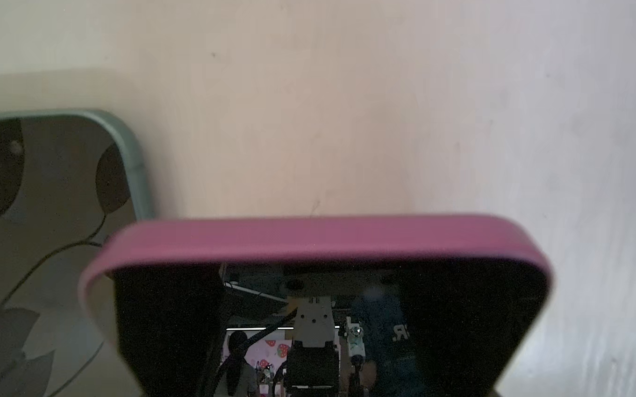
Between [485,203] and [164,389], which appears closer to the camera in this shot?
[164,389]

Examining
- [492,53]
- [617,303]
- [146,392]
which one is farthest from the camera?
[617,303]

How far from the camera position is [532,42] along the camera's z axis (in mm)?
87

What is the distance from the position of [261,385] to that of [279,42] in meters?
0.090

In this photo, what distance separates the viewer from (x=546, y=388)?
122mm

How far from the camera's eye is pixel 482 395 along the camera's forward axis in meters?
0.064

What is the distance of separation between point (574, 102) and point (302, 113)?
0.082m

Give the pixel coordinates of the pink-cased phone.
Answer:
(329, 351)

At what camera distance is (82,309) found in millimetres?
102

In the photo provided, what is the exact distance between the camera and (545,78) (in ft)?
0.295

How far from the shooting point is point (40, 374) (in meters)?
0.110

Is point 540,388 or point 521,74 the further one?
point 540,388

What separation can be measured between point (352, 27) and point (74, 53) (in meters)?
0.077

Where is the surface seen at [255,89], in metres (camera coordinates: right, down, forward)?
(-0.018, -0.029, 0.090)

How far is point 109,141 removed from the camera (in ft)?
0.284

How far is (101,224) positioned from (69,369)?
54 mm

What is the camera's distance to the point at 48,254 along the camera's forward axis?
0.317 ft

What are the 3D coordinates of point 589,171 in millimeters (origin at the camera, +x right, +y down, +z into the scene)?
(87, -8, 98)
